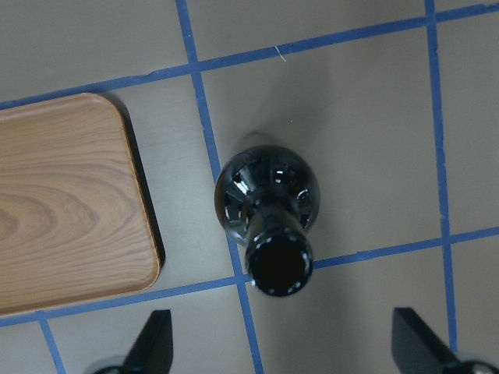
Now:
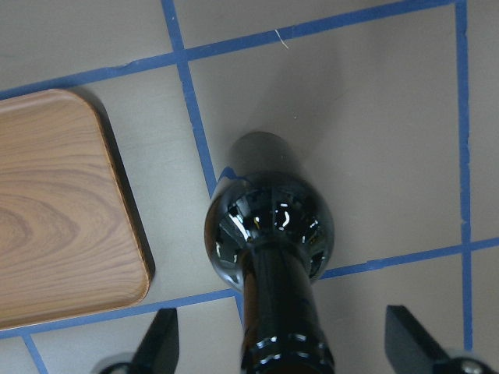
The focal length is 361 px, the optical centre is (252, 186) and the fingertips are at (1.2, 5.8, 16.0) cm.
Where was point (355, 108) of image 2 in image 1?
[343, 114]
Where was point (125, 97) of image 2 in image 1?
[145, 101]
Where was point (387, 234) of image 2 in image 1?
[374, 227]
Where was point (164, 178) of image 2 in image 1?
[177, 173]
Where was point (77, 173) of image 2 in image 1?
[101, 167]
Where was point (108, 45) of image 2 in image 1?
[133, 57]
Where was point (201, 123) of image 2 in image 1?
[210, 125]
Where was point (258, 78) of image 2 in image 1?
[260, 87]
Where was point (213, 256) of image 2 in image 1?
[224, 221]
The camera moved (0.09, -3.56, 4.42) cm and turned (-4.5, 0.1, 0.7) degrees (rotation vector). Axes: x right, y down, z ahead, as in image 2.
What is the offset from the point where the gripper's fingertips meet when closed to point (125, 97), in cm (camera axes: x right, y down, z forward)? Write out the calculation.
In image 1: (145, 101)
Lens distortion: small
Corrected for the turn = (145, 101) rotated by (4.5, -0.1, -0.7) degrees = (141, 72)
Parallax in y = 72 - 97 = -25 px
Pixels from centre = 72 - 186 = -114 px
Depth = (focal length × move down - pixels from centre × move ahead) / parallax = (361 × (-3.56) - (-114) × 4.42) / (-25) = (-1285.16 - (-503.88)) / (-25) = -781.28 / (-25) = 31.3 cm
Right of the camera = (x - centre x) × depth / focal length = (125 - 252) × 31.3 / 361 = -11.0 cm
Down from the camera = (y - centre y) × depth / focal length = (97 - 186) × 31.3 / 361 = -7.7 cm
Offset = (right, down, depth) - fingertips = (-11.0, -7.7, 31.3) - (1.2, 5.8, 16.0) = (-12.2, -13.5, 15.3) cm
Between the fingers? no
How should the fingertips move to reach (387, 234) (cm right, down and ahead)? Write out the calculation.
In image 1: (374, 227)
Lens distortion: small
Corrected for the turn = (374, 227) rotated by (4.5, -0.1, -0.7) degrees = (373, 197)
Parallax in y = 197 - 234 = -37 px
Pixels from centre = 197 - 186 = 11 px
Depth = (focal length × move down - pixels from centre × move ahead) / parallax = (361 × (-3.56) - 11 × 4.42) / (-37) = (-1285.16 - 48.62) / (-37) = -1333.78 / (-37) = 36.0 cm
Right of the camera = (x - centre x) × depth / focal length = (387 - 252) × 36.0 / 361 = 13.5 cm
Down from the camera = (y - centre y) × depth / focal length = (234 - 186) × 36.0 / 361 = 4.8 cm
Offset = (right, down, depth) - fingertips = (13.5, 4.8, 36.0) - (1.2, 5.8, 16.0) = (12.3, -1.0, 20.0) cm
Between the fingers? no
